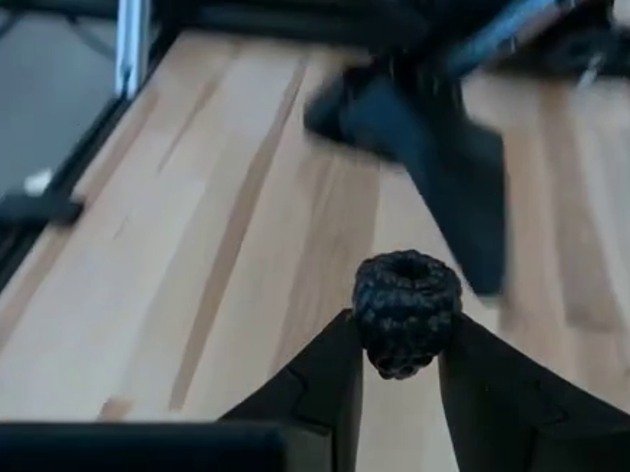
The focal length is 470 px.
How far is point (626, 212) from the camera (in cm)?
35.4
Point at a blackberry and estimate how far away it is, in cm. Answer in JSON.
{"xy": [405, 311], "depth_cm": 8.8}
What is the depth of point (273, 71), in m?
0.449
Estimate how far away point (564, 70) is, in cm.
45.8
